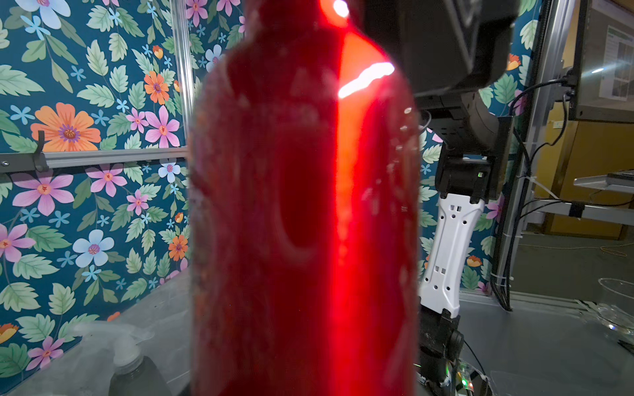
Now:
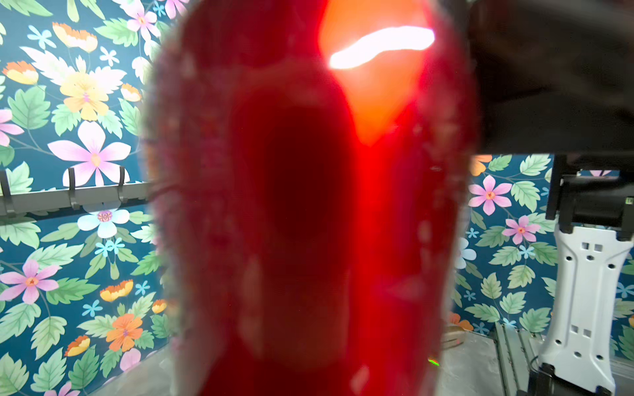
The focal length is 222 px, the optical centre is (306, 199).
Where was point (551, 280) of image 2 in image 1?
[425, 238]
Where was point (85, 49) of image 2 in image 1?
out of view
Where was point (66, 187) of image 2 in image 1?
out of view
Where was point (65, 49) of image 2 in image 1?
out of view
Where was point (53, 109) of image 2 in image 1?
out of view
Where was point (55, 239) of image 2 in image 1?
out of view
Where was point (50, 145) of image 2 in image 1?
out of view
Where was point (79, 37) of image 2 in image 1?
out of view
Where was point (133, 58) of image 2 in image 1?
out of view
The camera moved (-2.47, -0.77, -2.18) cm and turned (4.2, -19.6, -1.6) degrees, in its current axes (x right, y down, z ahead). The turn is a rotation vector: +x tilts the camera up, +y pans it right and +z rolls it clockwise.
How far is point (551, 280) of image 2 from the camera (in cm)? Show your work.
Match in image 1: (425, 238)
Lens distortion: small
Without the rotation = (425, 238) rotated by (-4.2, 19.6, 1.6) degrees = (553, 276)
Disparity in y = 276 - 280 = -4 px, too small to triangulate
Depth ≈ 54.3 cm
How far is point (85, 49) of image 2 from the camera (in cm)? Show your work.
Match in image 1: out of view, so can't triangulate
Depth ≈ 43.6 cm
